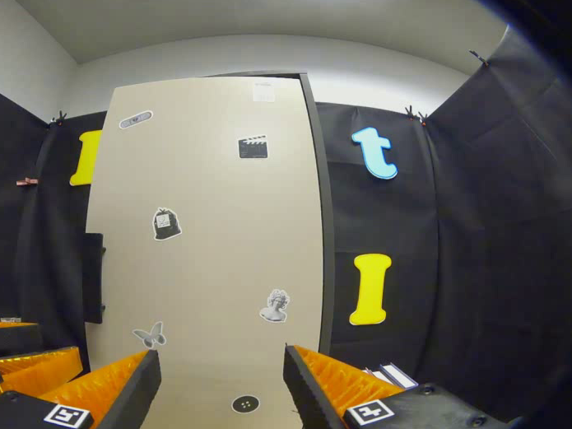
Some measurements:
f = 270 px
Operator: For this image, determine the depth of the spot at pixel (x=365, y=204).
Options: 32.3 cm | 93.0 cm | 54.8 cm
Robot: 93.0 cm
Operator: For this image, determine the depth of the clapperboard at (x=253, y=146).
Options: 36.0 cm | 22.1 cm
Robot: 36.0 cm
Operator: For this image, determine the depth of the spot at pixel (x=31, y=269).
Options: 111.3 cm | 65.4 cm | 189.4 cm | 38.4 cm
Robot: 65.4 cm
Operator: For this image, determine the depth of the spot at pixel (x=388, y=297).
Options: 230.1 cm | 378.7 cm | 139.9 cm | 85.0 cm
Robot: 85.0 cm
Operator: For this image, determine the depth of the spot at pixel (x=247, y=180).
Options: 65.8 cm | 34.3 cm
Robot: 34.3 cm
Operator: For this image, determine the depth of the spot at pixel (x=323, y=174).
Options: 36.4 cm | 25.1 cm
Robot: 36.4 cm
